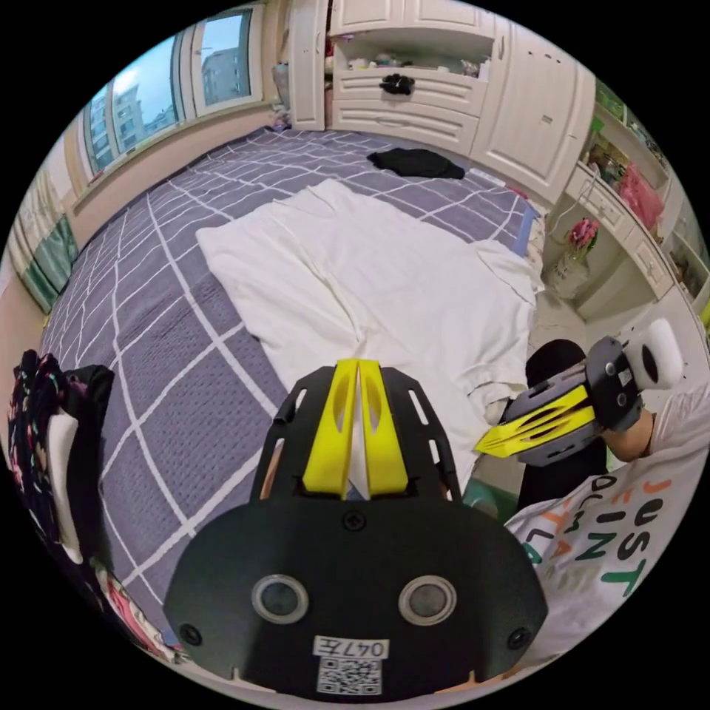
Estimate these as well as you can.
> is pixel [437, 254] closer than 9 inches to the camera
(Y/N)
N.
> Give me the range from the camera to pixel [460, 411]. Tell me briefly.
I'd estimate 9.5 inches.
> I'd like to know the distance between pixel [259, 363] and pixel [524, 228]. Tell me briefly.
Estimated: 38.4 inches.
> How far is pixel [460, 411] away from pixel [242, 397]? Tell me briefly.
About 11.4 inches, straight-line.
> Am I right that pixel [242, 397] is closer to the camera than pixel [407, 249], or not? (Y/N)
Y.
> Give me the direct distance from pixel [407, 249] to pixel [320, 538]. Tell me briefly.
About 19.7 inches apart.
